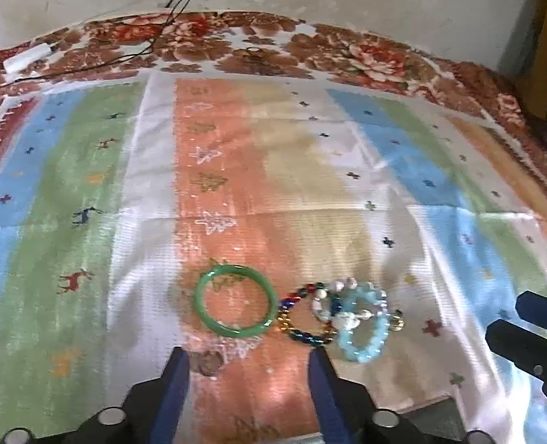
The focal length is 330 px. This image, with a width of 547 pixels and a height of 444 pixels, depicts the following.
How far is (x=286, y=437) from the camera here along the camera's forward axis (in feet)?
0.657

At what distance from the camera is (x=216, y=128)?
48.3cm

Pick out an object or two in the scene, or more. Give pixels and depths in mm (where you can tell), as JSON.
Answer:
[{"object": "multicoloured bead bracelet", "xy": [304, 316]}, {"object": "light blue bead bracelet", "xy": [366, 335]}, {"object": "green bangle", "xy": [235, 306]}, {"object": "striped cloth", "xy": [55, 244], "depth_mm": 282}, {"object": "white bead bracelet", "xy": [336, 306]}, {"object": "white adapter", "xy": [28, 57], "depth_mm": 640}]

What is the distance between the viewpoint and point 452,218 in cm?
41.9

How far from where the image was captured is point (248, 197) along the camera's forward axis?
38.1cm

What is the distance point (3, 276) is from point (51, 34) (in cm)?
88.4

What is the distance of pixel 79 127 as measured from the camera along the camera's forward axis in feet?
1.472

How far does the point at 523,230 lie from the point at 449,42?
0.876 metres

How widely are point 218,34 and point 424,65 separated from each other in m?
0.616

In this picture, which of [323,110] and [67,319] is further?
[323,110]

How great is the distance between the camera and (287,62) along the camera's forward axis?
0.757m

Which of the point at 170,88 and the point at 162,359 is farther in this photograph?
the point at 170,88

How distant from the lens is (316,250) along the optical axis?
33.7 cm

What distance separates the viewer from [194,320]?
0.257m

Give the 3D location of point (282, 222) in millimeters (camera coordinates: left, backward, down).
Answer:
(-10, -359, 0)

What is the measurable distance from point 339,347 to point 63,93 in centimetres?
67.2

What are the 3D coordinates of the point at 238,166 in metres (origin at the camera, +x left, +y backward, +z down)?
(0.044, -0.422, -0.073)

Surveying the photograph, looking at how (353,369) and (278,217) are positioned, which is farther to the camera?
(278,217)
